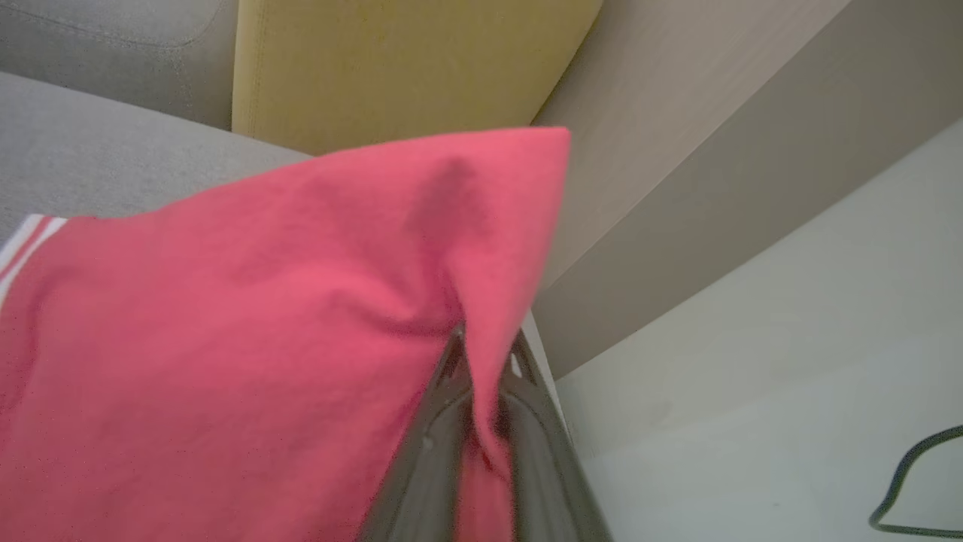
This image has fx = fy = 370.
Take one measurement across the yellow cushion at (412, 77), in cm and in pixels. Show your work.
Physical size ≈ 32.8 cm
Edges: (235, 77), (559, 77)
Size in pixels = 559 − 235 = 324 px
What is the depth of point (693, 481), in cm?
47.4
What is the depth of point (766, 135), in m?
0.286
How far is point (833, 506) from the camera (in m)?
0.355
